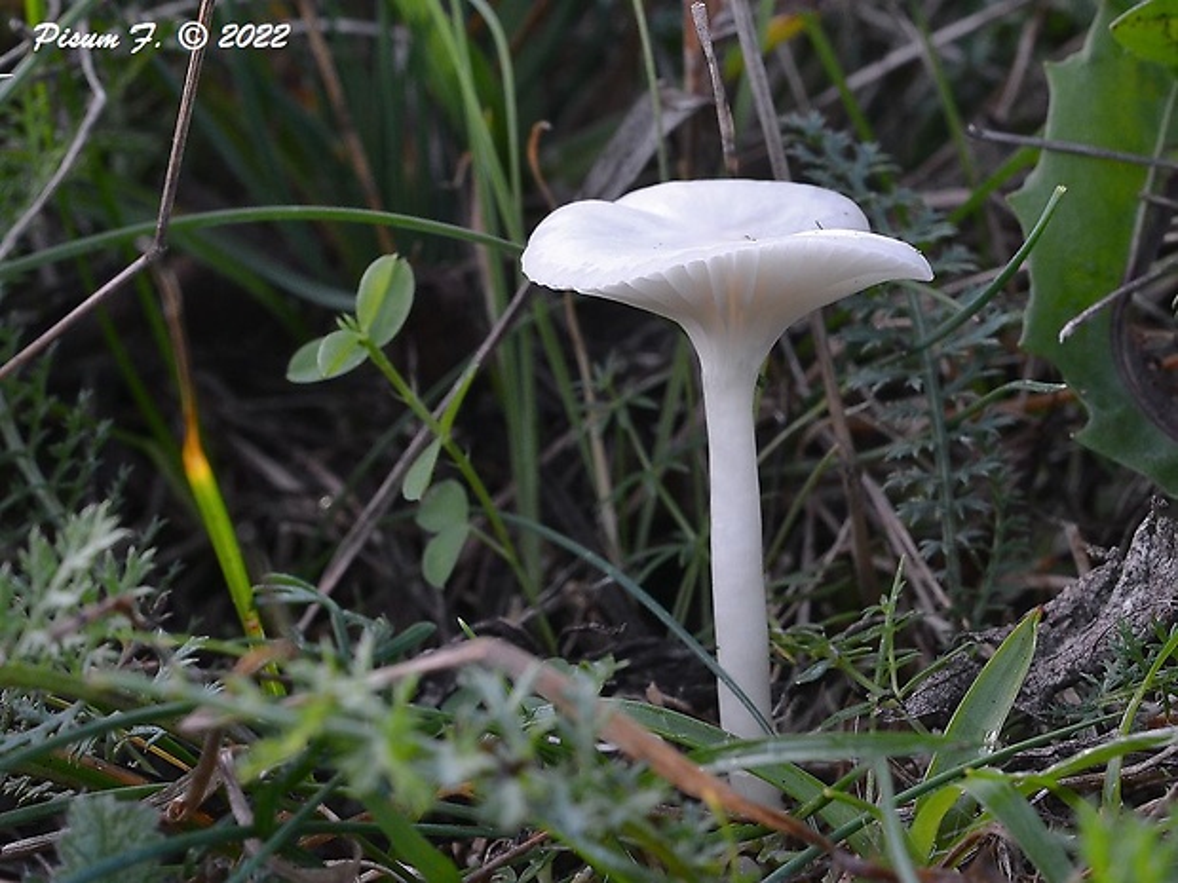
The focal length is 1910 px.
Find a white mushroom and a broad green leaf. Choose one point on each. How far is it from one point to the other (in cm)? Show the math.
White mushroom: at (728, 329), depth ≈ 16.7 cm
Broad green leaf: at (977, 724), depth ≈ 15.7 cm
Difference across the image ≈ 3.8 cm
Depth difference = 16.7 - 15.7 = 1.0 cm
Distance = sqrt(difference across the image^2 + depth difference^2) = sqrt(3.8^2 + 1.0^2) = 3.9 cm
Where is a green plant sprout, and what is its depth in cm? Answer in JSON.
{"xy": [417, 487], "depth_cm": 17.6}
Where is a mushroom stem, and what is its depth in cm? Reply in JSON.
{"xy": [736, 555], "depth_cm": 16.7}
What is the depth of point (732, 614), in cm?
16.7
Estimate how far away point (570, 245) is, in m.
0.160
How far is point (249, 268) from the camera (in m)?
0.236
